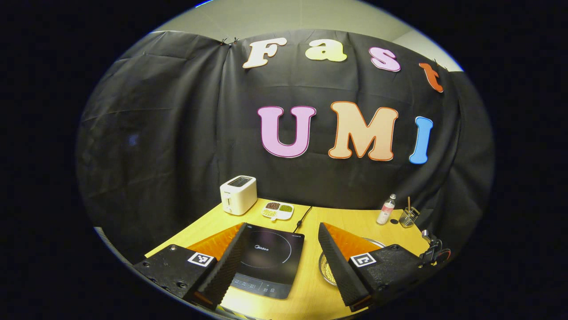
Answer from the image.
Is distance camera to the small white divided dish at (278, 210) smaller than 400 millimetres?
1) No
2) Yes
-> 1) No
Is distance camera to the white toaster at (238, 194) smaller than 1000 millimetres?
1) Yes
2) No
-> 1) Yes
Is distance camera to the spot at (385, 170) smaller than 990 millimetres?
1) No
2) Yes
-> 2) Yes
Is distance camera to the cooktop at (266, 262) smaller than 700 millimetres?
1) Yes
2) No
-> 1) Yes
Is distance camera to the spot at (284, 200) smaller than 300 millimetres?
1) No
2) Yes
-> 1) No
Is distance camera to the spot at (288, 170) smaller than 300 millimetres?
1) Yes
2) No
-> 2) No
